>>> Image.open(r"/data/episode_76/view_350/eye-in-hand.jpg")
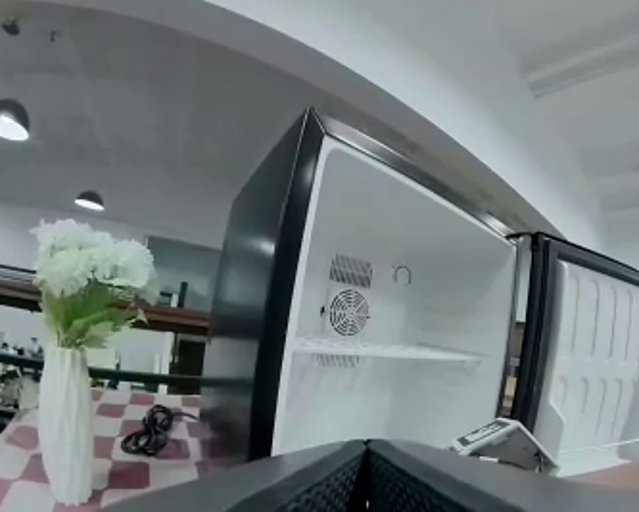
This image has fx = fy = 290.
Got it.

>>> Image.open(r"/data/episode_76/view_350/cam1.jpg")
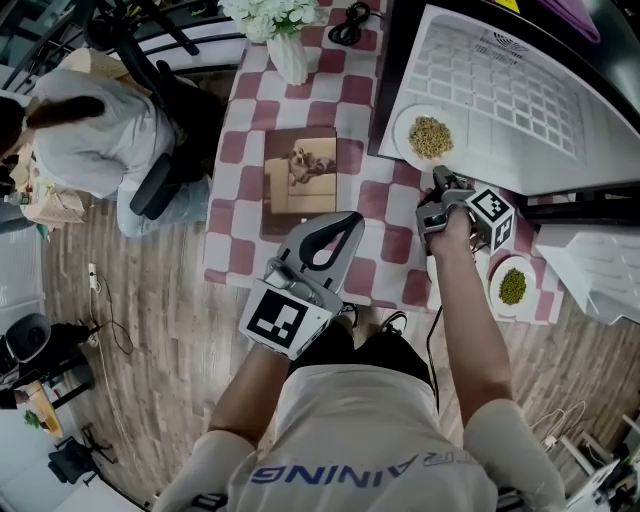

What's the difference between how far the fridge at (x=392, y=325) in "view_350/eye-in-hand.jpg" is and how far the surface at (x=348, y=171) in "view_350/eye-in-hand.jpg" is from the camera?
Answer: The depth of the fridge at (x=392, y=325) in "view_350/eye-in-hand.jpg" exceeds that of the surface at (x=348, y=171) in "view_350/eye-in-hand.jpg" by 0.238m.
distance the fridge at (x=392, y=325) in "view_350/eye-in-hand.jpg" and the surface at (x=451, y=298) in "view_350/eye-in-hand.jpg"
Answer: The 3D distance between the fridge at (x=392, y=325) in "view_350/eye-in-hand.jpg" and the surface at (x=451, y=298) in "view_350/eye-in-hand.jpg" comes to 0.128m.
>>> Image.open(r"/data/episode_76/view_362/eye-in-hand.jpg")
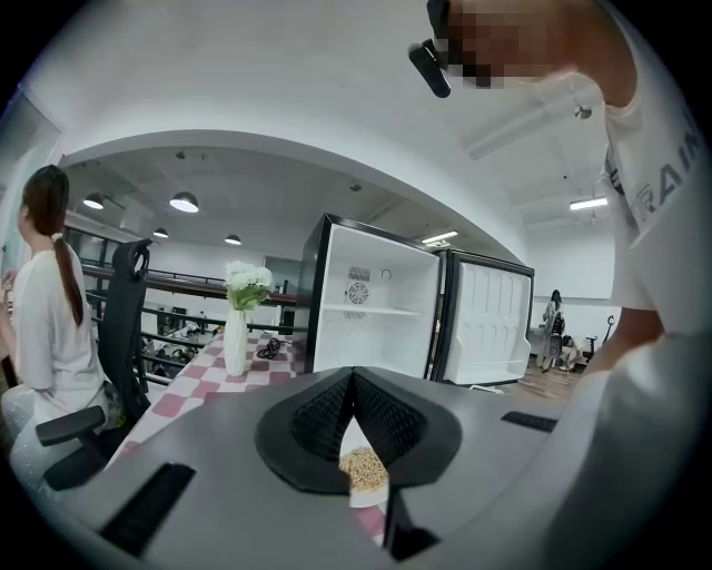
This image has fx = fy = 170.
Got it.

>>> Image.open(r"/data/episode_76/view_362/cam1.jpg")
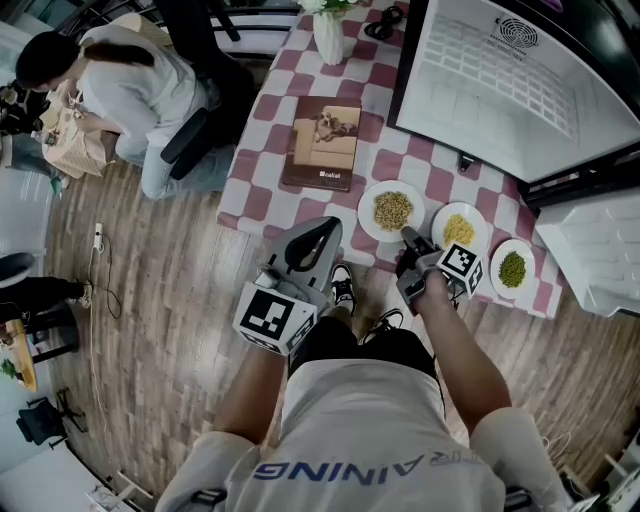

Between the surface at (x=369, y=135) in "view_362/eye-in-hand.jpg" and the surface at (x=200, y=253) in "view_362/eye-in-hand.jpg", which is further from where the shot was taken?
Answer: Between the surface at (x=200, y=253) in "view_362/eye-in-hand.jpg" and the surface at (x=369, y=135) in "view_362/eye-in-hand.jpg", the object deeper in the scene is the surface at (x=200, y=253) in "view_362/eye-in-hand.jpg".
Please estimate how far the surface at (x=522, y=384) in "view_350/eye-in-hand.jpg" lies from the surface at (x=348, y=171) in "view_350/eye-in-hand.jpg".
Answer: The estimated distance from the surface at (x=348, y=171) in "view_350/eye-in-hand.jpg" to the surface at (x=522, y=384) in "view_350/eye-in-hand.jpg" is 0.399m.
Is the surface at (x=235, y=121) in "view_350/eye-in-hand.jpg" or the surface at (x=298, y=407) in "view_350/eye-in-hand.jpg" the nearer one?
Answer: Comparing how far the surface at (x=235, y=121) in "view_350/eye-in-hand.jpg" and the surface at (x=298, y=407) in "view_350/eye-in-hand.jpg" are from the camera, the nearer is the surface at (x=298, y=407) in "view_350/eye-in-hand.jpg".
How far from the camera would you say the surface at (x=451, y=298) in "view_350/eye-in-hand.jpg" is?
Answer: Measured from the camera, the surface at (x=451, y=298) in "view_350/eye-in-hand.jpg" is 0.501m away.
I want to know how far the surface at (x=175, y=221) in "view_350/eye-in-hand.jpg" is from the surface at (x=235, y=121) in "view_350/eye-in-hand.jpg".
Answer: Measured point to point, the surface at (x=175, y=221) in "view_350/eye-in-hand.jpg" and the surface at (x=235, y=121) in "view_350/eye-in-hand.jpg" are 2.322m apart.
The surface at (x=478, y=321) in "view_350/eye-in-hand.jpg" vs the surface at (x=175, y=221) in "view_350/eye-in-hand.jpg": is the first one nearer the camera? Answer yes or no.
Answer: yes
